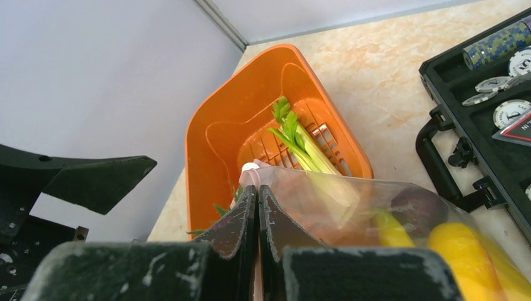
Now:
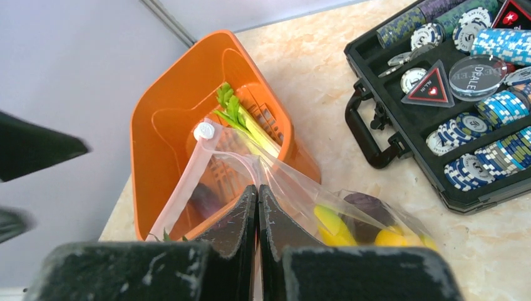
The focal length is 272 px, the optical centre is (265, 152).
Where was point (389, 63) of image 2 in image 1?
[478, 89]
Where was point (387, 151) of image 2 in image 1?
[471, 196]
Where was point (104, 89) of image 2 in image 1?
[159, 94]
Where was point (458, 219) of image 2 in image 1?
out of view
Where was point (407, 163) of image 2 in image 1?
[496, 212]
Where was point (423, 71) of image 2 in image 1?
[527, 104]
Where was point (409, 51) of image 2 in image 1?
[505, 75]
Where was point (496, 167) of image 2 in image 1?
out of view
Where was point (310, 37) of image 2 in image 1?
[375, 47]
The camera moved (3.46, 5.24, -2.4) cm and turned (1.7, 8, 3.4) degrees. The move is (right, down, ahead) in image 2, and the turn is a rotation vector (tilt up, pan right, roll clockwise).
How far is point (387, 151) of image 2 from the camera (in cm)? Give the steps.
Same point in image 1: (471, 196)
Lens distortion: small
Without the rotation = (471, 196) rotated by (-1.7, -8, -3.4) degrees = (420, 190)
Shift in y = 190 − 151 = 39 px
Pixels from centre = 190 − 152 = 38 px
Depth = (focal length × move down − pixels from centre × move ahead) / shift = (272 × 5.24 − 38 × (-2.4)) / 39 = (1425.28 − (-91.2)) / 39 = 1516.48 / 39 = 38.9 cm
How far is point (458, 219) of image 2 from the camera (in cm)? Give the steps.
Same point in image 1: out of view, so can't triangulate
Depth by eye ≈ 33.5 cm
